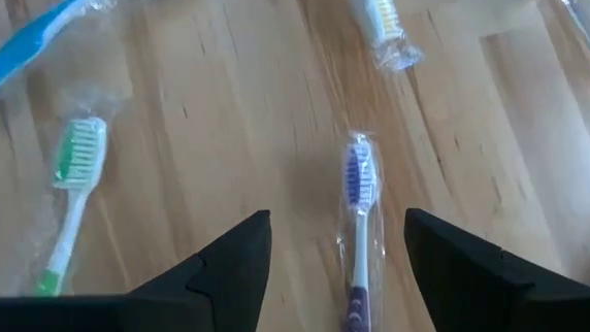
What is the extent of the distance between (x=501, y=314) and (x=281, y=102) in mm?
121

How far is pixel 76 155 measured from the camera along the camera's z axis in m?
0.14

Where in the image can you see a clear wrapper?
(359, 237)

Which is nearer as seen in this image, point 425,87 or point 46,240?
point 46,240

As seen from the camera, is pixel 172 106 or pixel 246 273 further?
pixel 172 106

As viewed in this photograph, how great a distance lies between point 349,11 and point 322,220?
10.4 cm

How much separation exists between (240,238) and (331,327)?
8.7 cm

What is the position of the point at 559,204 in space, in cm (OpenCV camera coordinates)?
(13.3, 2.0, 16.0)

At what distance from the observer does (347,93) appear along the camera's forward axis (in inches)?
6.27

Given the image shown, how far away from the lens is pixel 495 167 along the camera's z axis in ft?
0.52

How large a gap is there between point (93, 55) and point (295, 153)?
10.1 centimetres

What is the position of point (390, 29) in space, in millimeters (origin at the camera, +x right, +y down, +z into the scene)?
(46, -66, 156)

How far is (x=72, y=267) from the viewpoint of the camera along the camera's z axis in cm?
14.2

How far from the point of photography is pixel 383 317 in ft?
0.48

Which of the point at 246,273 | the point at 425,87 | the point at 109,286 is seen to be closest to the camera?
the point at 246,273

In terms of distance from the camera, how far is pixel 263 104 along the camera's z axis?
15.6cm

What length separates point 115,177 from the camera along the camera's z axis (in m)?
0.15

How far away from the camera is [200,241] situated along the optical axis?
0.480 ft
